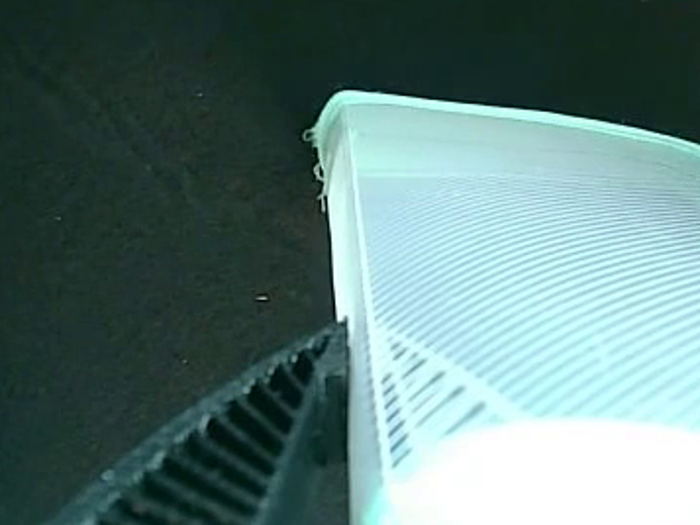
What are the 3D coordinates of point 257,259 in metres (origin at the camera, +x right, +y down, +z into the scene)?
(-0.026, -0.001, 0.251)

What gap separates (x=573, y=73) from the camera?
25.9 cm

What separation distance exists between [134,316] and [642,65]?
164mm

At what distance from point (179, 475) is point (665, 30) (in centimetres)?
21.9

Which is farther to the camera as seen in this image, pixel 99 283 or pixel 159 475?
pixel 99 283

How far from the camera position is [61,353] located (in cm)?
24.7

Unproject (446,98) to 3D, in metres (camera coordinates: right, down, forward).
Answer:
(0.028, -0.048, 0.256)

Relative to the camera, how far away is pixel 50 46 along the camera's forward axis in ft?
0.81

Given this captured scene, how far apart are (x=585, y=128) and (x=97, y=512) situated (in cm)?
20.7

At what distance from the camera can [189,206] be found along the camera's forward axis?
249mm

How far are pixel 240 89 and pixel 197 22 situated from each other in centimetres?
2.2

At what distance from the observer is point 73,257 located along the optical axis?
24.7 cm

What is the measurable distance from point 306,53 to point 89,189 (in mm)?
70

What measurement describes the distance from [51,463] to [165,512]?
0.543 feet

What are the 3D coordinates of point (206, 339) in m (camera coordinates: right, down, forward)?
(-0.039, 0.021, 0.250)

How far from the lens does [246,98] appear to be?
250mm

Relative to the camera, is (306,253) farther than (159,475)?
Yes

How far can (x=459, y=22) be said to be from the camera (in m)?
0.26

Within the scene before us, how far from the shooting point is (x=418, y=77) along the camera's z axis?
10.03 inches

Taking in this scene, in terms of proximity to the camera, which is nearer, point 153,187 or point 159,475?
point 159,475

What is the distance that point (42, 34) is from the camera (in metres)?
0.24
